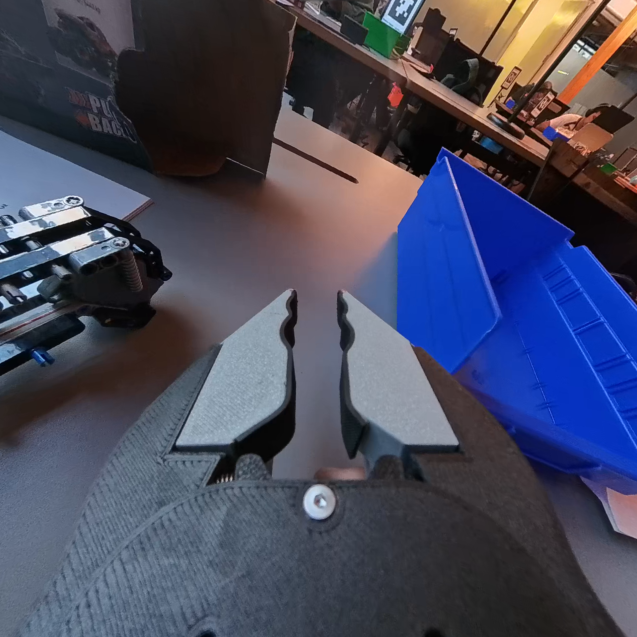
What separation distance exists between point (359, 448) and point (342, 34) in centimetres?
183.9

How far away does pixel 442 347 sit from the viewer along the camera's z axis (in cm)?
16.7

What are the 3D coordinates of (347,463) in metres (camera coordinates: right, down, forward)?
(0.018, 0.090, 0.166)

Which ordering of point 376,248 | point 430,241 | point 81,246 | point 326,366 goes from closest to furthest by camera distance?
point 81,246, point 326,366, point 430,241, point 376,248

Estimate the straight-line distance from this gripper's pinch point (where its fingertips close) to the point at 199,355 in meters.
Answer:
0.086

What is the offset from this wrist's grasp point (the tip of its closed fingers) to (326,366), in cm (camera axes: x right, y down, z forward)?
(0.6, 5.0, 4.9)

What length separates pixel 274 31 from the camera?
0.216m

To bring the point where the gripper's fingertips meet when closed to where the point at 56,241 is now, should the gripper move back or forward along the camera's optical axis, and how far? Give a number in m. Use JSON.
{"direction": "back", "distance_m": 0.034}

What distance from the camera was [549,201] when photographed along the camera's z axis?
1.829m

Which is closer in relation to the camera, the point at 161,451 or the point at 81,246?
the point at 161,451

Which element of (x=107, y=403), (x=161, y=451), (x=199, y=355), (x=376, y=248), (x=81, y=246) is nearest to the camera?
(x=161, y=451)

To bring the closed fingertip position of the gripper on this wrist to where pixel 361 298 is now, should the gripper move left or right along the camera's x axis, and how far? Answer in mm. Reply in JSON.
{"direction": "right", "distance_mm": 43}

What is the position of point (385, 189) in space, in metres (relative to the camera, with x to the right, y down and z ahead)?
(0.113, -0.218, 0.452)

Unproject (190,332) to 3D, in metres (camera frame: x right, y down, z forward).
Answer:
(-0.085, 0.009, 0.177)

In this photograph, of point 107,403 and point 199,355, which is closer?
point 107,403

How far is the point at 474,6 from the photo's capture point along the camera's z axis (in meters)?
3.847

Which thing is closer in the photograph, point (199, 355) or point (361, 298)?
point (199, 355)

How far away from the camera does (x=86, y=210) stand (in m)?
0.125

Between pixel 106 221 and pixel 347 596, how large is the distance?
16.8 cm

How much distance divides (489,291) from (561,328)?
24.1 cm

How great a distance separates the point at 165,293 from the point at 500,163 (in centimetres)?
206.1

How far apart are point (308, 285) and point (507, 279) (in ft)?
1.069

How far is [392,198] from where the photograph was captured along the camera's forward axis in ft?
1.452

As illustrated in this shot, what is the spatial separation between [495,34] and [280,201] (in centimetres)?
635.2

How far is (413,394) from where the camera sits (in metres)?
0.077

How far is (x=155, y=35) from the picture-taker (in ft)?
0.612

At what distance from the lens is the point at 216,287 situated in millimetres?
206
